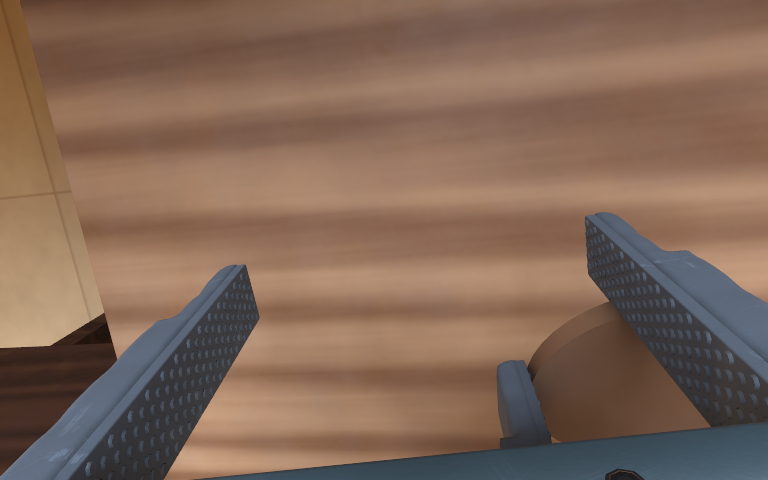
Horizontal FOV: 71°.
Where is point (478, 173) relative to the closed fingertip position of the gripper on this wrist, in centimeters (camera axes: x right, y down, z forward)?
(4.1, -4.8, 9.2)

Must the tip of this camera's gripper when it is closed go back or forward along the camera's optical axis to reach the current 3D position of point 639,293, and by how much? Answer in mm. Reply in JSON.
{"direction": "back", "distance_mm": 56}

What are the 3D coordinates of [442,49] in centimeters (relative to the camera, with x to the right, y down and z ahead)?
(3.1, -10.1, 28.5)

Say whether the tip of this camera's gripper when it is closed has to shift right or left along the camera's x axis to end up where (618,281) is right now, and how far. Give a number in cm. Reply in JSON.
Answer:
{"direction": "right", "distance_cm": 6.2}

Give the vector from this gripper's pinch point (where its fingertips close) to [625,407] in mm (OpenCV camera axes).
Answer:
(82, 54, 1)

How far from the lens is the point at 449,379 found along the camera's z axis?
13.28 inches

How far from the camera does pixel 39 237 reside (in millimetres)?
1207

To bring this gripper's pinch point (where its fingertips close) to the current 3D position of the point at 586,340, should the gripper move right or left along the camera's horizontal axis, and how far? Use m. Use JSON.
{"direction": "right", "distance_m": 0.058}

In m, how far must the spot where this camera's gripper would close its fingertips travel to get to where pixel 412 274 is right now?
0.115

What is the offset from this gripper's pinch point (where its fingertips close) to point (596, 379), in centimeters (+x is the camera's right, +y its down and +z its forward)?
(6.6, 4.0, -0.9)

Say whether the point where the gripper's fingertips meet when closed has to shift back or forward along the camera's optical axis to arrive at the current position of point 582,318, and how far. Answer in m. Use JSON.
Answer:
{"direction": "back", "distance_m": 0.021}

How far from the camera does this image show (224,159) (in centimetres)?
32.2

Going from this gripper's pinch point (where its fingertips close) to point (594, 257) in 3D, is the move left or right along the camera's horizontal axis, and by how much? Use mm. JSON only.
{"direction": "right", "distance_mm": 63}

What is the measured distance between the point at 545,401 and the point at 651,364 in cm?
4.1

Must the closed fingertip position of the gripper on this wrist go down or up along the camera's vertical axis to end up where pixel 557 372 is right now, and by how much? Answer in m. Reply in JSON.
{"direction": "down", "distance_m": 0.037}

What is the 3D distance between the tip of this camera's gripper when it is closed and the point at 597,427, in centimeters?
9.9

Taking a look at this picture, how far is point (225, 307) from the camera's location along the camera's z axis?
0.184m

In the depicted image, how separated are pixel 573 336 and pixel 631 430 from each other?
0.066 meters

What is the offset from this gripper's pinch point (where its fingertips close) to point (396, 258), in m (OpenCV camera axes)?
(-0.004, 0.000, 0.114)
